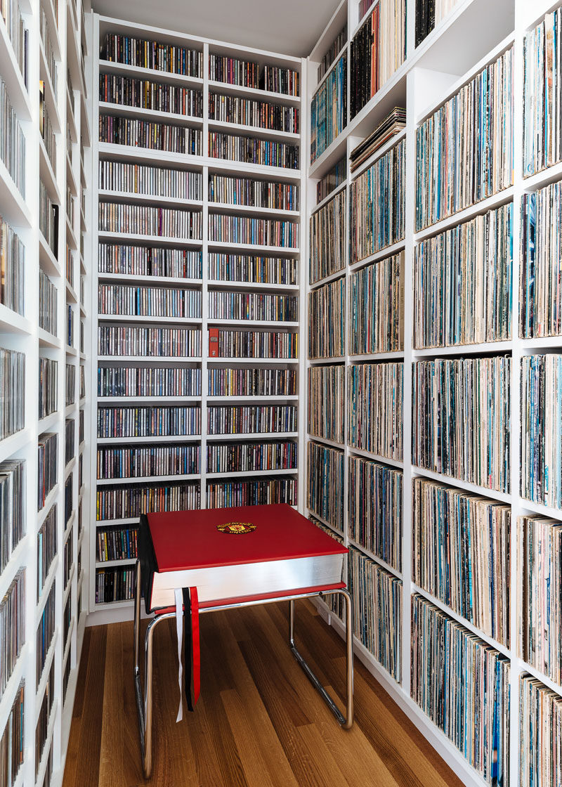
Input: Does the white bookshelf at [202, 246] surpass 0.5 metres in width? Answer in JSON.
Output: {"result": true}
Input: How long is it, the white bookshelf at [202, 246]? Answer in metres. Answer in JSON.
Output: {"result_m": 2.27}
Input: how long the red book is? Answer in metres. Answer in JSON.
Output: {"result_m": 0.50}
